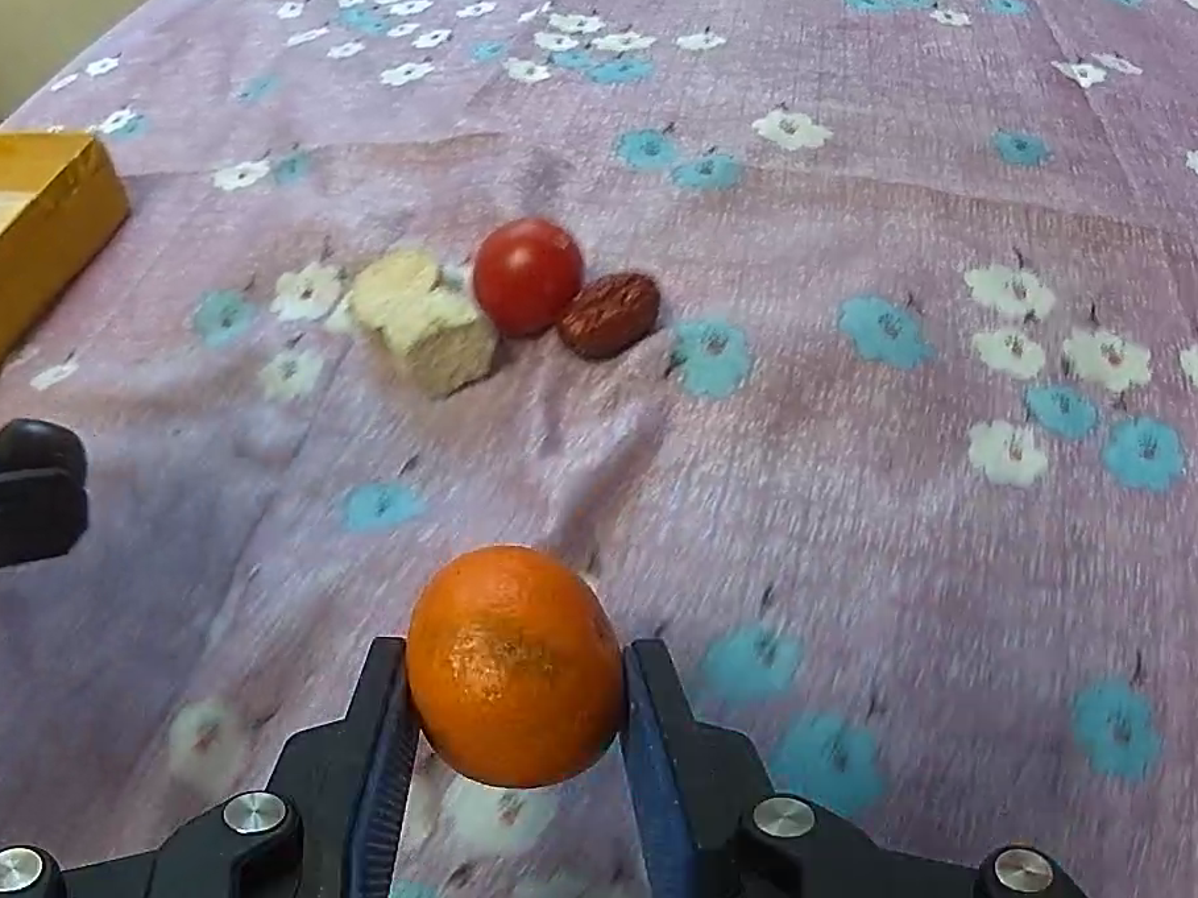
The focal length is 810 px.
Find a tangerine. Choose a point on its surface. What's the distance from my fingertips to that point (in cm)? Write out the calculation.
Where the fingertips would meet: pixel (515, 675), depth ≈ 12.9 cm
Tangerine: pixel (517, 663), depth ≈ 10.2 cm
Forward = object depth - fingertip depth = 10.2 - 12.9 = -2.7 cm
Right of the fingertips ≈ 0.0 cm
Down from the fingertips ≈ -0.9 cm
Straight-line distance = √(forward² + right² + down²) = √((-2.7)² + 0.0² + (-0.9)²) = 2.8 cm
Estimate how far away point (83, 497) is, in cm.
15.7
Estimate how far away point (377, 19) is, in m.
0.40
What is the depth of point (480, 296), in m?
0.21
